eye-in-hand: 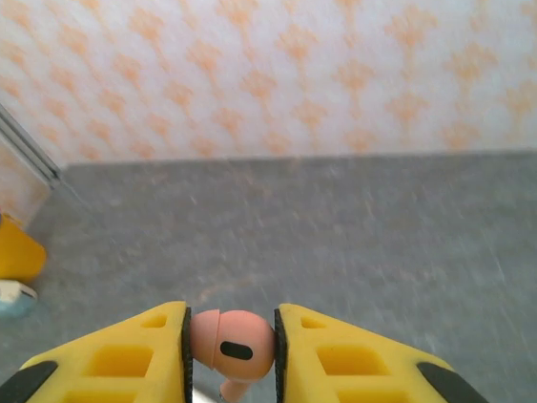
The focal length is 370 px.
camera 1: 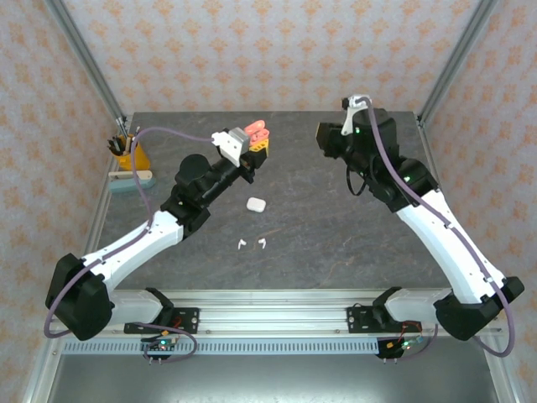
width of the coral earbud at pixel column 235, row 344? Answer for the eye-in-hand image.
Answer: 2 cm
